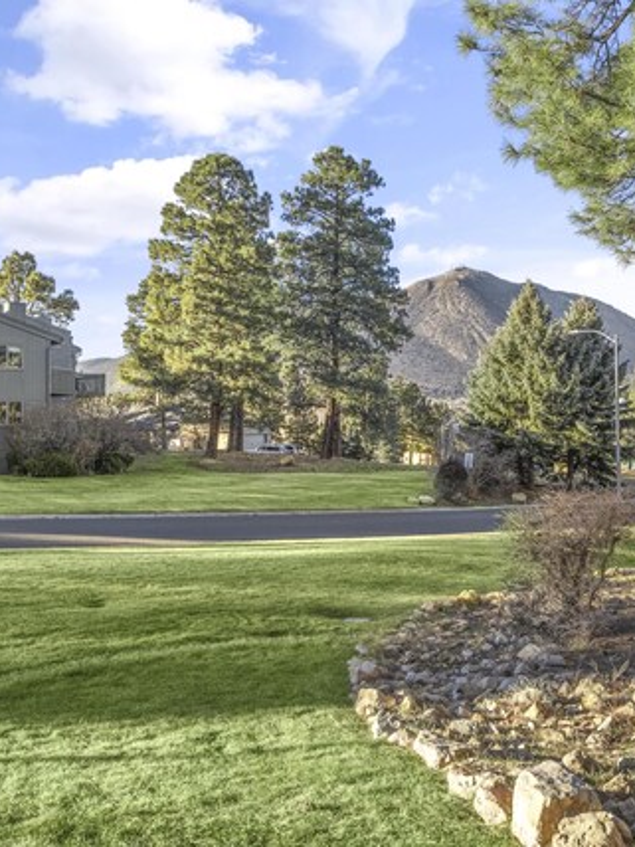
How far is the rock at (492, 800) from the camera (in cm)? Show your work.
Endpoints: (492, 774), (492, 826)
True span ≈ 22.8 cm
Span in the image = 826 − 774 = 52 px
Focal length ≈ 860 px
Distance from the camera = focal length × true span ÷ span in the image = 860 × 22.8 ÷ 52 = 377.1 cm
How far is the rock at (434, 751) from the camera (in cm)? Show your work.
Endpoints: (413, 740), (450, 763)
True span ≈ 23.1 cm
Span in the image = √((450 − 413)² + (763 − 740)²) = 44 px
Distance from the camera = focal length × true span ÷ span in the image = 860 × 23.1 ÷ 44 = 451.5 cm
